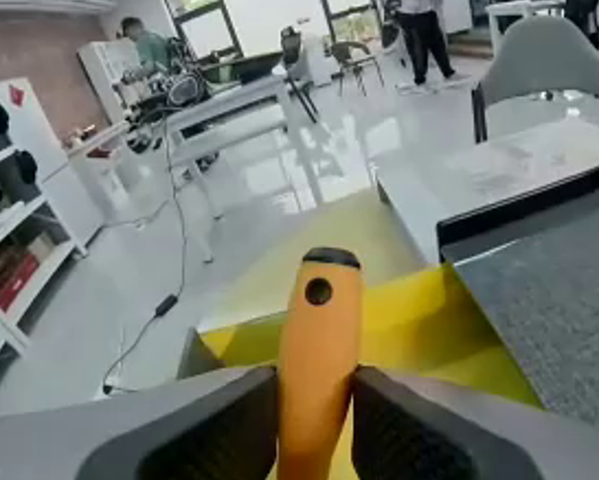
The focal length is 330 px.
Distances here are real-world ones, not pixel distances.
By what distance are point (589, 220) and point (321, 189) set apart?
2085 mm

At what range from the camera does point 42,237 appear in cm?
237.6

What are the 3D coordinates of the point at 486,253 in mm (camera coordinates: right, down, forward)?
(111, 9, 184)

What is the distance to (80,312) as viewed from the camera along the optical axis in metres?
1.922

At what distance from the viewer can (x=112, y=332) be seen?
65.40 inches

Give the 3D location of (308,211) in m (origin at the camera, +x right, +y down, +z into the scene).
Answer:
(0.054, -0.176, 2.054)

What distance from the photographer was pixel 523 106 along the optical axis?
92.02 inches

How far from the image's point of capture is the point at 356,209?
0.398 meters

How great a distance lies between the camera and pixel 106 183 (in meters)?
3.357

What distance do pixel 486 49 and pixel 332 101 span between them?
229.3 centimetres

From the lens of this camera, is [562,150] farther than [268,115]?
No

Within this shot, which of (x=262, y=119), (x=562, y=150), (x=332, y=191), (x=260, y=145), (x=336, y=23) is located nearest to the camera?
(x=562, y=150)

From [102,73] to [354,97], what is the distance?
12.011 ft

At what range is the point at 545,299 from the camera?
5.60 inches

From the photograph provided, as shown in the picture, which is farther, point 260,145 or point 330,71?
point 330,71

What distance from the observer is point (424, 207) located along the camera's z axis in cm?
29.2

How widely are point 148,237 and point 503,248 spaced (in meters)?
2.656

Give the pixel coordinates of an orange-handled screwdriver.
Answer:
(319,316)

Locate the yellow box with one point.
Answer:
(459,316)
